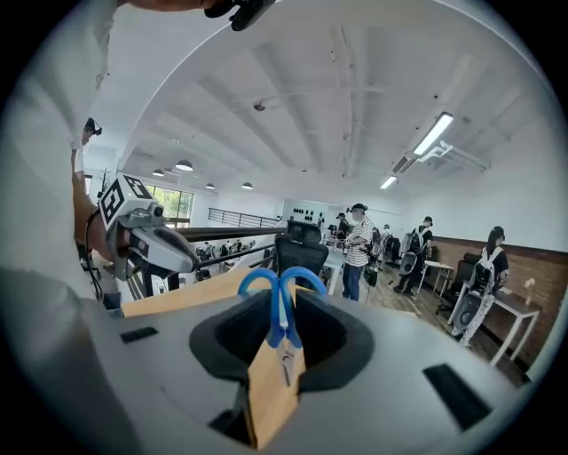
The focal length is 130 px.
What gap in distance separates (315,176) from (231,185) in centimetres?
420.9

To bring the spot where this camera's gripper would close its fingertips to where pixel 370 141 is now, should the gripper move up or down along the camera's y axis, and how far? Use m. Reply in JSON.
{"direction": "up", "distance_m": 2.189}

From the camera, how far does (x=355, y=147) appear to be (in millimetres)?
3058

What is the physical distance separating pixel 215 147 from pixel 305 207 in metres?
4.37

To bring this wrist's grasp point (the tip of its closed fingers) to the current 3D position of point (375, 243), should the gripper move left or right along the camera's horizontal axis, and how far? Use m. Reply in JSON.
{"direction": "right", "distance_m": 1.269}

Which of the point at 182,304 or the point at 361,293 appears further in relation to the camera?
the point at 361,293

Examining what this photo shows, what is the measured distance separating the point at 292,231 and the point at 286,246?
16.0 centimetres

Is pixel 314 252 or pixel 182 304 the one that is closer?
pixel 182 304

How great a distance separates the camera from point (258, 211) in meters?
6.23

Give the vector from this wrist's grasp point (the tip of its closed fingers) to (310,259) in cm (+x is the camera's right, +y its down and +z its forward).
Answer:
(23.4, 24.9, 102.2)

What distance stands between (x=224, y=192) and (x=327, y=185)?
17.107 ft

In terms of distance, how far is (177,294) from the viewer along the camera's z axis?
18.62 inches

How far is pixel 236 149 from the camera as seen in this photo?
431.3cm

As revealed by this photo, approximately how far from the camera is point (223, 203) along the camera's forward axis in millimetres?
6634

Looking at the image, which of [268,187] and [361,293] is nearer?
[361,293]

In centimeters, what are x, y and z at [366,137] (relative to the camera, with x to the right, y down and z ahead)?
(204.8, -216.6, 264.7)

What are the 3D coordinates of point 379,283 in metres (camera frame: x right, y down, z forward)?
(2.350, 1.428, 2.742)

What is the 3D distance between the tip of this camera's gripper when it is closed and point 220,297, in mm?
613

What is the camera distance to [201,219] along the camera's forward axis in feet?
22.11

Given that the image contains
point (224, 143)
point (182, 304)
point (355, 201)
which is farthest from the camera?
point (355, 201)

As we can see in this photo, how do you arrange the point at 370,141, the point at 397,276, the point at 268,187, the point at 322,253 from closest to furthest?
the point at 322,253 < the point at 370,141 < the point at 397,276 < the point at 268,187

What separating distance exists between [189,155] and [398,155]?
7.04 meters

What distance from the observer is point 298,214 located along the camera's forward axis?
5995mm

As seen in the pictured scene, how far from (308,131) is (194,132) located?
3358 mm

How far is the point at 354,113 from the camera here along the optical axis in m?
1.99

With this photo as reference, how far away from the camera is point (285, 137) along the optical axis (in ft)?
11.94

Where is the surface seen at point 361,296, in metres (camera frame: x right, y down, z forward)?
(1.473, 1.353, 2.160)
